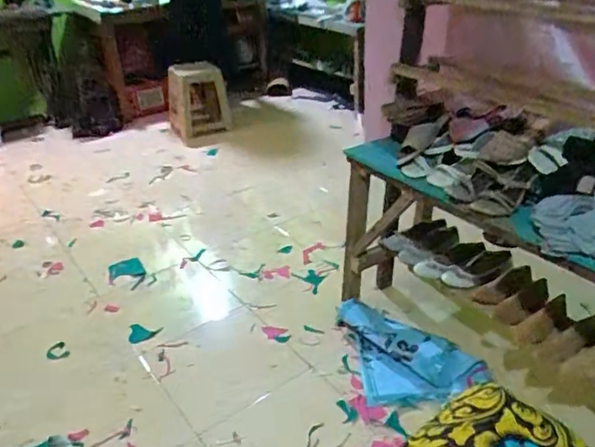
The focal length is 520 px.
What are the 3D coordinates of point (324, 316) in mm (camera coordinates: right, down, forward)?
(91, 311, 1753)

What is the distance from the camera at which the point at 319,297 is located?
73.97 inches

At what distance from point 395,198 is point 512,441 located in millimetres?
868

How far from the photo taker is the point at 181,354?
166.6cm

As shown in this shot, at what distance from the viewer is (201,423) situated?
146.9cm

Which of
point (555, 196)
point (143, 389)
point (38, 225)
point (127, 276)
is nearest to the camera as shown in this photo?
point (555, 196)

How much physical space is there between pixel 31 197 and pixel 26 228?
0.682 ft

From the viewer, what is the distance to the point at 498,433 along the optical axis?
770 mm

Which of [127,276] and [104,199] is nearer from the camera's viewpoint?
[127,276]

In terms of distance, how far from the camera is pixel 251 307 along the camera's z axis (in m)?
1.840

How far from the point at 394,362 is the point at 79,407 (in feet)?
3.019

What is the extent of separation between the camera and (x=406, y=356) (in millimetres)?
1583

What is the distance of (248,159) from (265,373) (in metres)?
1.451

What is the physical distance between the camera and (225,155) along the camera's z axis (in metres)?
2.791

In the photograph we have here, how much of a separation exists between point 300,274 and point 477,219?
902mm

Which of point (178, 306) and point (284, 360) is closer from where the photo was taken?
point (284, 360)

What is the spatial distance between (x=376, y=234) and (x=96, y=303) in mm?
1104

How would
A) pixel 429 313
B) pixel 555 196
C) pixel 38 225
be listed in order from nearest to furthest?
pixel 555 196, pixel 429 313, pixel 38 225

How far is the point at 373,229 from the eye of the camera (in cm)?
156.5

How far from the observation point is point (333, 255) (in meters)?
2.023

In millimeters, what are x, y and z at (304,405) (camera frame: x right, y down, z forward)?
(20, 515, 1485)

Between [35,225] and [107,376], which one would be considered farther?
[35,225]

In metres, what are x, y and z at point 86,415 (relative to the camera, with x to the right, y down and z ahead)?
(-0.588, 0.537, 1.497)
